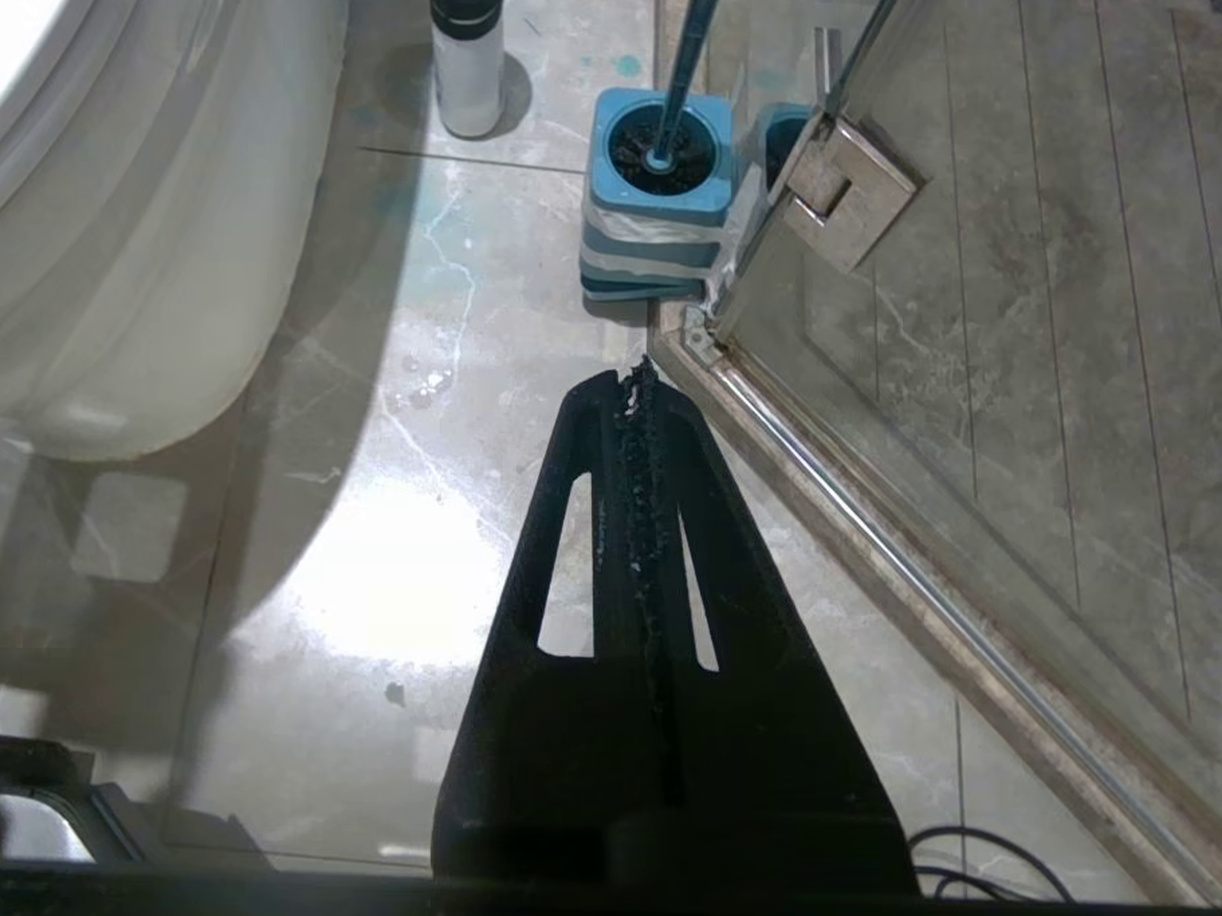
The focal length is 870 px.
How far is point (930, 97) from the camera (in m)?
0.43
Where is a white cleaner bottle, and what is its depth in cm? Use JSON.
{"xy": [475, 32], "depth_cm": 68.4}
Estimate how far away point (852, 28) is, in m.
0.44
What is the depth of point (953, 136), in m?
0.44
